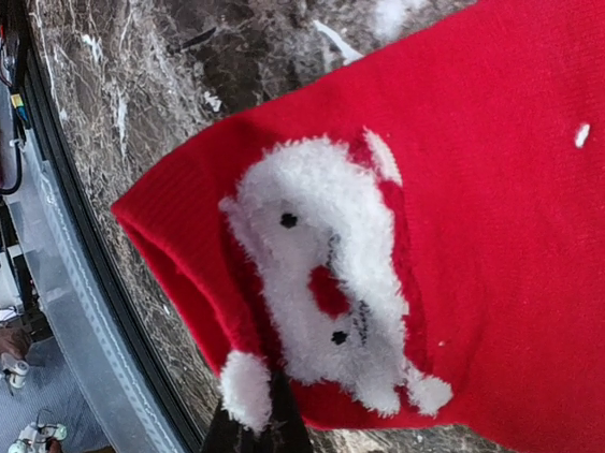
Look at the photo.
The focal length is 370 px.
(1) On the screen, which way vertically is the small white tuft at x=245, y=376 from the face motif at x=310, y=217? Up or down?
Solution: down
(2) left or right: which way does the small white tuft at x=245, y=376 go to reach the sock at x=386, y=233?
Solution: right
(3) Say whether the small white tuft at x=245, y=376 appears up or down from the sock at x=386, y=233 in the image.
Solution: down
